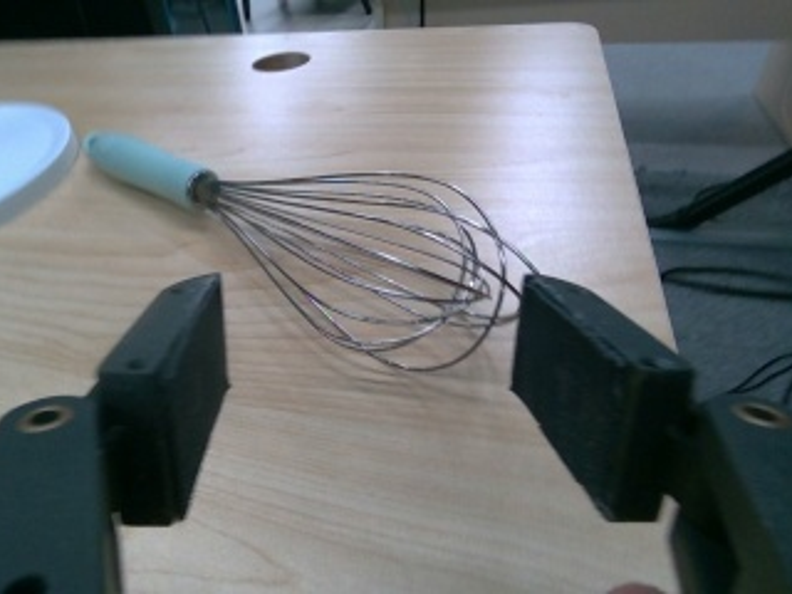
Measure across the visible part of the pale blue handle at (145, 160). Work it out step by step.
Physical size ~ 2.5 cm
Edge pixels: (134, 187), (152, 144)
Size in the image = sqrt((152 - 134)**2 + (187 - 144)**2) = 47 px
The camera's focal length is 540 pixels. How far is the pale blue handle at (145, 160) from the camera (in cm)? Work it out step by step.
Depth = focal length * physical size / size in the image = 540 * 2.5 / 47 = 28.7 cm
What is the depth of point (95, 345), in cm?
20.8
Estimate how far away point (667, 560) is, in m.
0.13
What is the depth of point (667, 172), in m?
1.53
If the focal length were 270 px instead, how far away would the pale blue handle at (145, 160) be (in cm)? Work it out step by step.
Depth = focal length * physical size / size in the image = 270 * 2.5 / 47 = 14.4 cm
